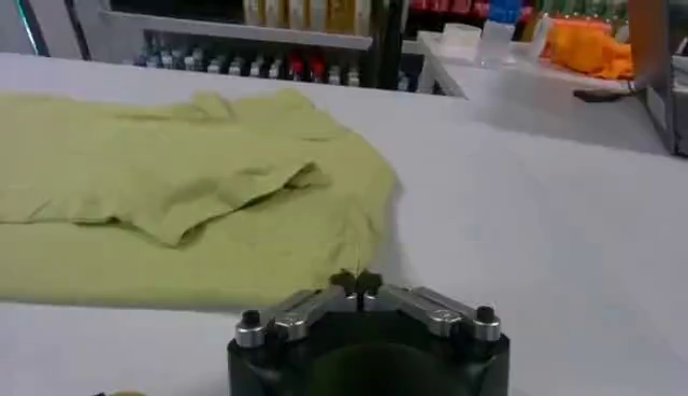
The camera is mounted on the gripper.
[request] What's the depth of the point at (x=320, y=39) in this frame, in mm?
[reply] 1171
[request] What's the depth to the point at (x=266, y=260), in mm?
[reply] 254
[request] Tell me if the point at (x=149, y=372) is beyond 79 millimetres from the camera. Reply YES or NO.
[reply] YES
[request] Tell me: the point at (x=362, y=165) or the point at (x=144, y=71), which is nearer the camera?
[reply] point at (x=362, y=165)
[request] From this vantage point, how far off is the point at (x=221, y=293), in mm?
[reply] 228
